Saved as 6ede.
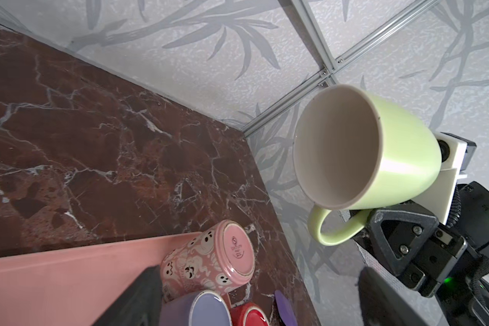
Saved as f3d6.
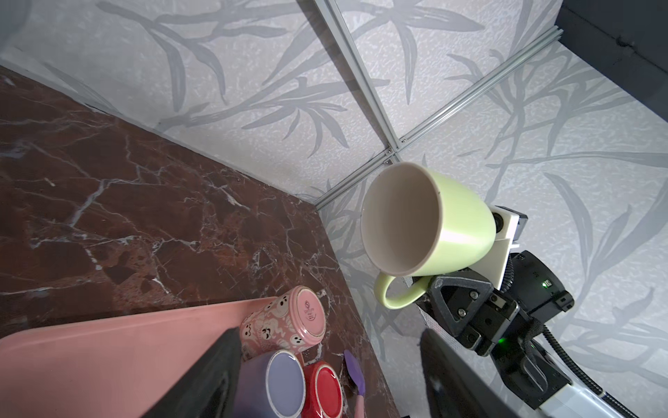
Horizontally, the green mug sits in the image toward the right.
